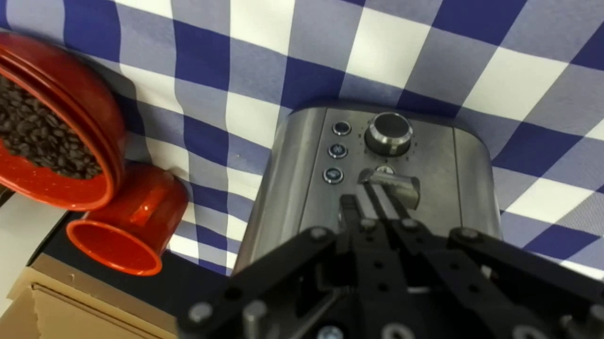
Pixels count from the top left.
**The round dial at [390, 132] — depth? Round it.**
The depth is 21 cm.

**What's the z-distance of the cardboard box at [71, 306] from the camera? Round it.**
It's roughly 76 cm from the lens.

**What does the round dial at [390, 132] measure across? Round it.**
About 3 cm across.

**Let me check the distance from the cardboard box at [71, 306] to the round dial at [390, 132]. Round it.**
~86 cm

